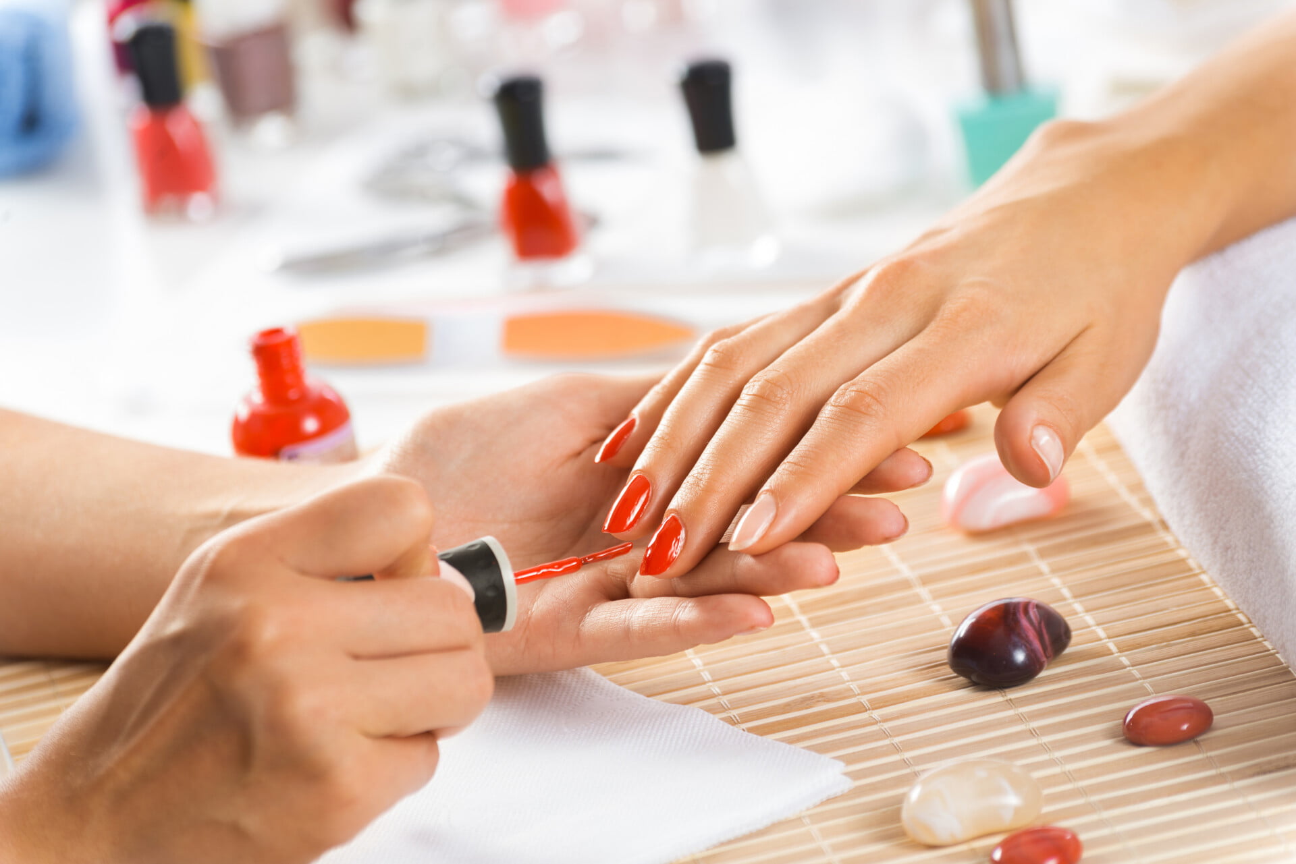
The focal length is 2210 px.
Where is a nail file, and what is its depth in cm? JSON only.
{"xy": [491, 336], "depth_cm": 81.7}
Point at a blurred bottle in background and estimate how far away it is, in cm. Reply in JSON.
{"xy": [535, 192], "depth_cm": 87.4}
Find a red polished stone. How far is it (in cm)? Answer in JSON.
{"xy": [1007, 641], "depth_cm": 59.3}
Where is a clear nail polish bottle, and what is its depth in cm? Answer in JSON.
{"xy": [723, 179], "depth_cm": 86.3}
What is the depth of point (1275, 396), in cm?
61.6
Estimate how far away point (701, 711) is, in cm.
60.2
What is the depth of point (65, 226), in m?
1.065
